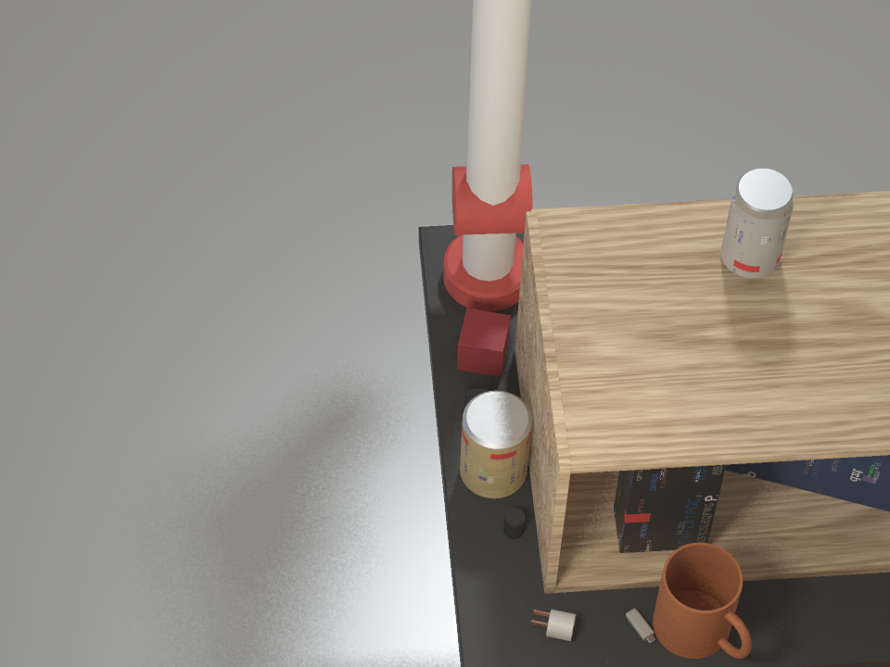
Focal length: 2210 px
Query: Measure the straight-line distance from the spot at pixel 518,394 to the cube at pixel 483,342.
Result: 7 centimetres.
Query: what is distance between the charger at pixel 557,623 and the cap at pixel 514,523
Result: 13 centimetres.
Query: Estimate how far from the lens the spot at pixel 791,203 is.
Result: 221 centimetres.
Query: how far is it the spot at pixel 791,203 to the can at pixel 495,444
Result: 40 centimetres.
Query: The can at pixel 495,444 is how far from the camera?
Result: 233 centimetres.
